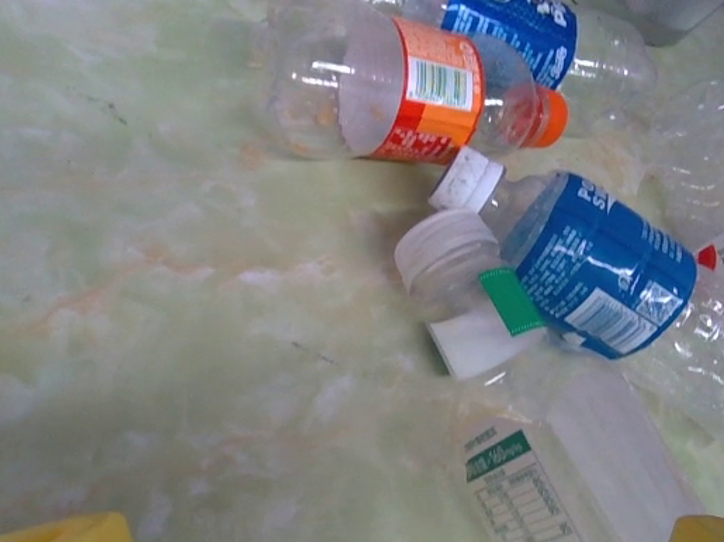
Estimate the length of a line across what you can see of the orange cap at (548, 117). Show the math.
Real span ≈ 2.7 cm
Opposite edges: (542, 146), (555, 92)
Apparent span = √((555 - 542)² + (146 - 92)²) = 56 px
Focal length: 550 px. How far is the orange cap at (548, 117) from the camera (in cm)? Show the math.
Depth = focal length × real span / apparent span = 550 × 2.7 / 56 = 26.5 cm
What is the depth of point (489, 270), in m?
0.205
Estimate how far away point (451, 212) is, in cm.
21.6
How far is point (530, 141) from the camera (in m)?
0.280
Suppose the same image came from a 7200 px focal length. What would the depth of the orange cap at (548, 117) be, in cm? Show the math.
Depth = focal length × real span / apparent span = 7200 × 2.7 / 56 = 347.1 cm
